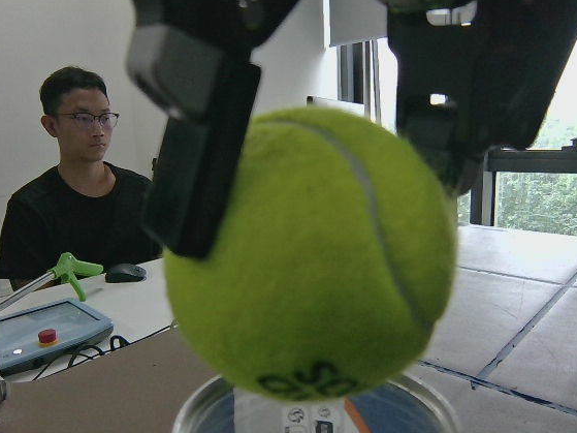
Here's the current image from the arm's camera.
**Which is farther from the spot the photo was taken from, the spot at pixel (504,399) or the spot at pixel (168,333)?**
The spot at pixel (168,333)

**Please tell me the depth of the spot at pixel (428,281) as seen from the camera. Use cm. Roughly is fine.**
14 cm

**what depth is the spot at pixel (38,381) at
Use cm. Roughly is fine.**
57 cm

**From the spot at pixel (428,281), how far is the spot at pixel (504,399)? Use cm. Roughly is fine.**
44 cm

